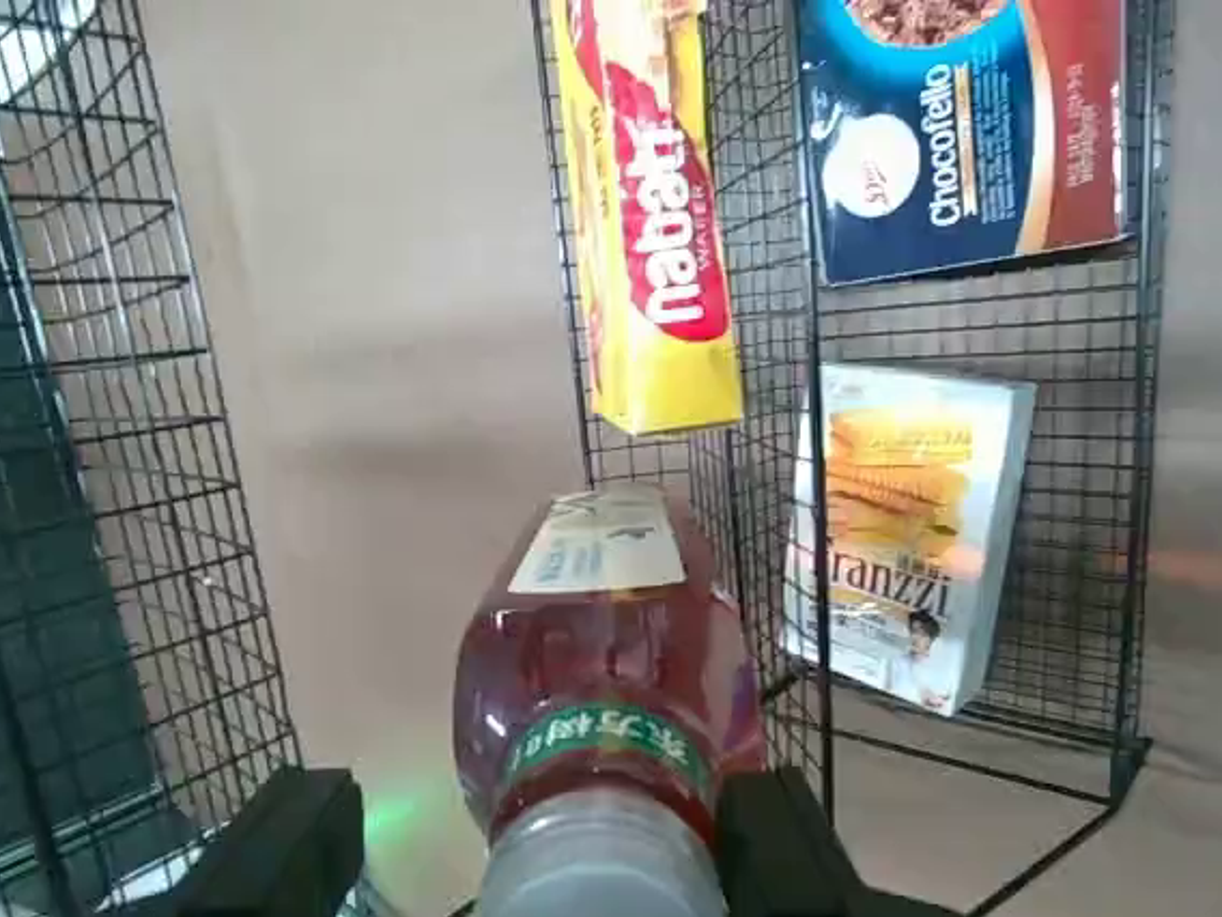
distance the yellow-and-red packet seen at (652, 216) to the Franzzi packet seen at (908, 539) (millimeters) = 220
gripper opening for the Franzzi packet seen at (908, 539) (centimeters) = 10.1
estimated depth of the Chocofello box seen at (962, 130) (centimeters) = 32.3
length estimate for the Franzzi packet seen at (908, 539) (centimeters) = 15.6
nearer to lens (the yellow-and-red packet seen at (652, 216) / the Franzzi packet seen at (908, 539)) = yellow-and-red packet
